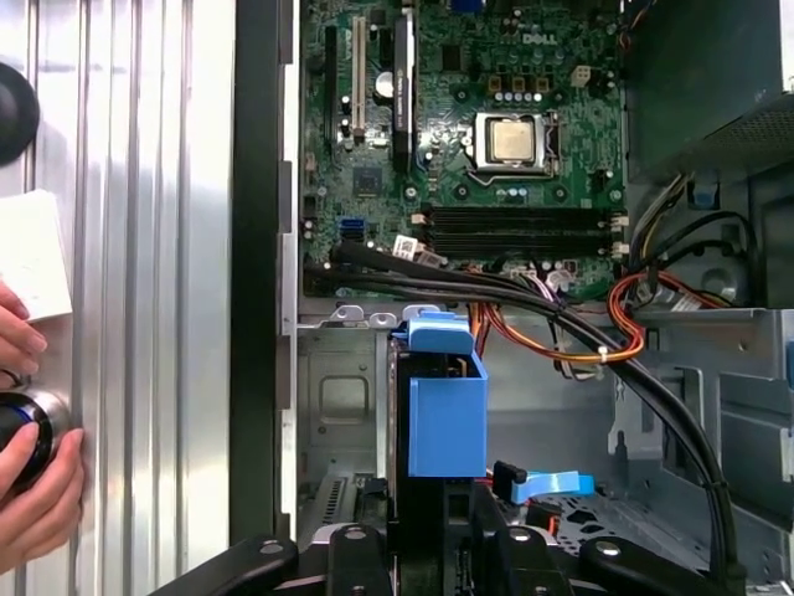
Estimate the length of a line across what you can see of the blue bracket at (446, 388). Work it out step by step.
Physical span ≈ 4.2 cm
Edge pixels: (445, 313), (448, 477)
Apparent span = √((448 − 445)² + (477 − 313)²) = 164 px
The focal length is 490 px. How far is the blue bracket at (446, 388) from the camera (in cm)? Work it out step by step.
Depth = focal length × physical span / apparent span = 490 × 4.2 / 164 = 12.5 cm
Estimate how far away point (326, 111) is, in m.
0.364
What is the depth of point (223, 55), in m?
0.384
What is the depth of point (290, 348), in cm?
21.2
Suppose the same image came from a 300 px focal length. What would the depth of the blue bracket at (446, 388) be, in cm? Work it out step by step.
Depth = focal length × physical span / apparent span = 300 × 4.2 / 164 = 7.7 cm
